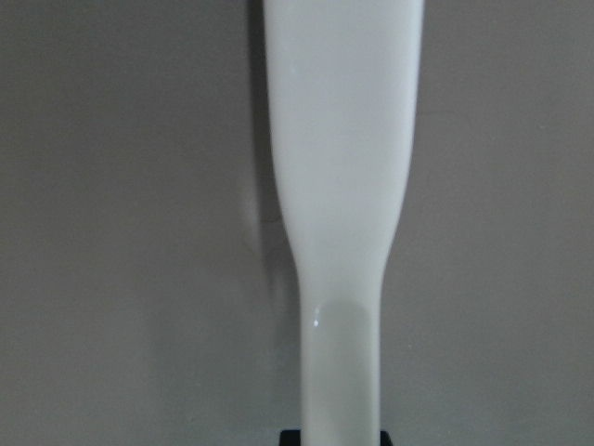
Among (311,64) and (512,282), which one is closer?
(311,64)

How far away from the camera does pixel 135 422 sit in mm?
223

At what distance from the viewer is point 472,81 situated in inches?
6.95

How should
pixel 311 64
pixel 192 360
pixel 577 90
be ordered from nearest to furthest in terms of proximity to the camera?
pixel 311 64, pixel 577 90, pixel 192 360

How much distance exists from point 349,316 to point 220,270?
6.2cm

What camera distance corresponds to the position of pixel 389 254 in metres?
0.202

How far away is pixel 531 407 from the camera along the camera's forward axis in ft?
0.820

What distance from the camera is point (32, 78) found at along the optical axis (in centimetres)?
15.9

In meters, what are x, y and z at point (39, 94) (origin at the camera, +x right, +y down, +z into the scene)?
(-0.098, -0.048, 0.161)

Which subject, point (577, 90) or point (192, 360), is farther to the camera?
point (192, 360)

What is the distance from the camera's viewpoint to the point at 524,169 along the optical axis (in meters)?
0.194

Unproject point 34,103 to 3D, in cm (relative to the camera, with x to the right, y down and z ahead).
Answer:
(-10.0, -4.5, 16.2)

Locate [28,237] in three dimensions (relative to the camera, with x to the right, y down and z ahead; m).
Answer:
(-0.114, 0.007, 0.181)

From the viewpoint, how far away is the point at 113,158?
0.567ft

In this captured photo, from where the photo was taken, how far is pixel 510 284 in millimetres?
216

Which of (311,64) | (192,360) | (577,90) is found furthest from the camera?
(192,360)

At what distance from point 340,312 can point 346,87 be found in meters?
0.092

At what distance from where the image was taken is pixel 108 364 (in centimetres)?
20.9

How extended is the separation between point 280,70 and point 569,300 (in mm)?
189

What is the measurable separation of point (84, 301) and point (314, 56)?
0.146 metres

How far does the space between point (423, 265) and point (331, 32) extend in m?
0.114

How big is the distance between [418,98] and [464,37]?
29 mm
